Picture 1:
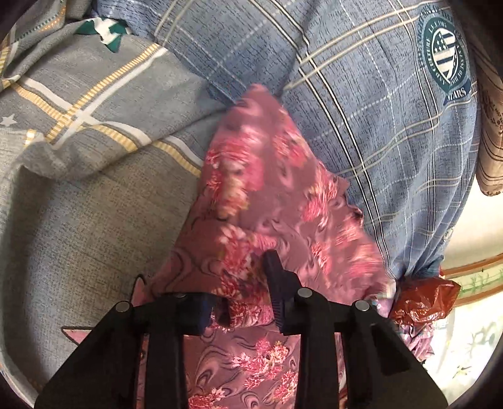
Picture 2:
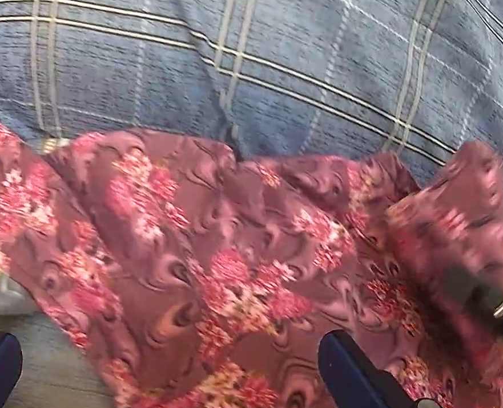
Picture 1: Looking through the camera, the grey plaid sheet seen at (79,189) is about 74 millimeters away.
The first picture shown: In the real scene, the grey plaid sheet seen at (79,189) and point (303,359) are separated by 123 millimeters, point to point.
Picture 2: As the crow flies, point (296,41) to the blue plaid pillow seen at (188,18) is 75 millimeters.
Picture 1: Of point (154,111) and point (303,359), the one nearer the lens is point (303,359).
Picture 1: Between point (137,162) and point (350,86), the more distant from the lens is point (350,86).
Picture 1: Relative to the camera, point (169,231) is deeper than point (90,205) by 32 millimeters.
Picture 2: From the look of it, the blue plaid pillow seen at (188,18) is 210 millimeters from the camera.
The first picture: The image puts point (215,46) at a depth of 139 millimeters.
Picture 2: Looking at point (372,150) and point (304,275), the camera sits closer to point (304,275).
